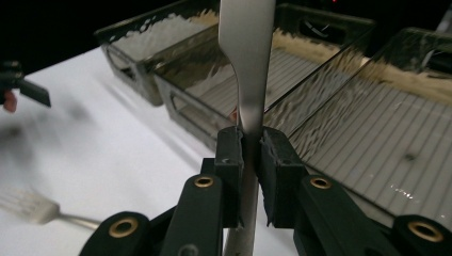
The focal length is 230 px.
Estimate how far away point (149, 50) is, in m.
0.454
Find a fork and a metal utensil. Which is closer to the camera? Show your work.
Fork: pixel (26, 204), depth ≈ 25.0 cm
Metal utensil: pixel (245, 33), depth ≈ 8.2 cm
Compare the depths: 8.2 < 25.0
Closer to the camera: metal utensil
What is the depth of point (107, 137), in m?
0.310
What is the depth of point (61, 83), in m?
0.422
